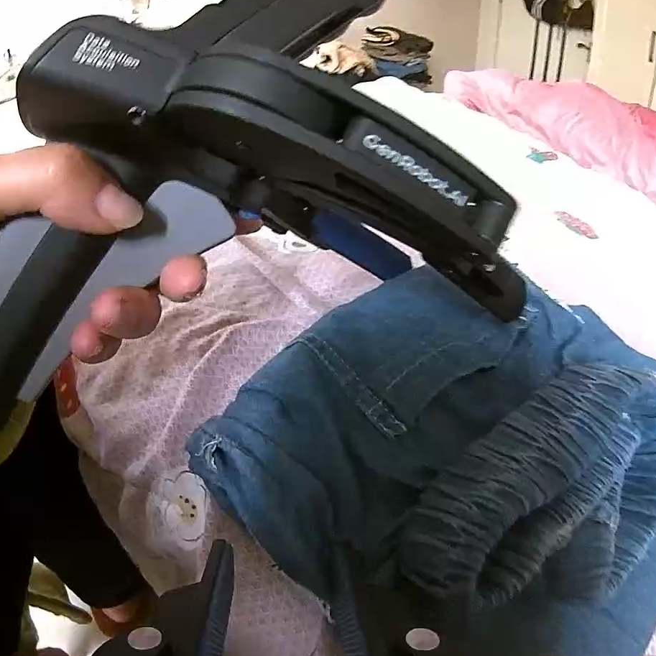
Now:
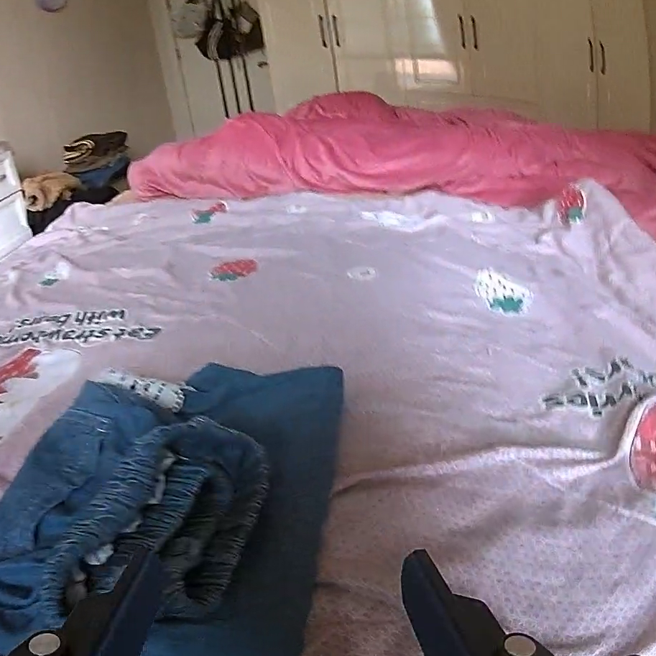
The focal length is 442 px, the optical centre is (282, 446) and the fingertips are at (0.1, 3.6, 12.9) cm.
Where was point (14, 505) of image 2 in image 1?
[387, 336]
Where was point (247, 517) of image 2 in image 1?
out of view
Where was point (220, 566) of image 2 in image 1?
[624, 555]
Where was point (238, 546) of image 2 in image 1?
[650, 540]
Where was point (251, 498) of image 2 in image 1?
out of view
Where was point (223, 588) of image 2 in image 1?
[621, 581]
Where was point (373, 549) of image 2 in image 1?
out of view
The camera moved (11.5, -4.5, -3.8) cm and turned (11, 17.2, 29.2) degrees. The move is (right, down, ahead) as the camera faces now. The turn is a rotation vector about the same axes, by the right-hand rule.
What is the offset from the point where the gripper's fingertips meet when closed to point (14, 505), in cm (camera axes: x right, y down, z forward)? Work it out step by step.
In image 1: (387, 336)
Lens distortion: too large to triangulate
Depth ≈ 20.3 cm
Right of the camera ≈ -14.3 cm
Down from the camera ≈ 3.1 cm
From the fingertips = (right, down, depth) - fingertips = (-14.3, 3.1, 20.3) - (0.1, 3.6, 12.9) = (-14.4, -0.5, 7.4) cm
Is that point where the fingertips would close? no
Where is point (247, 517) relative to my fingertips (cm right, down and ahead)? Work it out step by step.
In image 1: out of view, so can't triangulate
Depth ≈ 19.4 cm
Right of the camera = (x - centre x) · depth / focal length = (247 - 282) · 19.4 / 442 = -1.5 cm
Down from the camera = (y - centre y) · depth / focal length = (517 - 446) · 19.4 / 442 = 3.1 cm
From the fingertips = (right, down, depth) - fingertips = (-1.5, 3.1, 19.4) - (0.1, 3.6, 12.9) = (-1.6, -0.5, 6.5) cm
Is that point where the fingertips would close? no
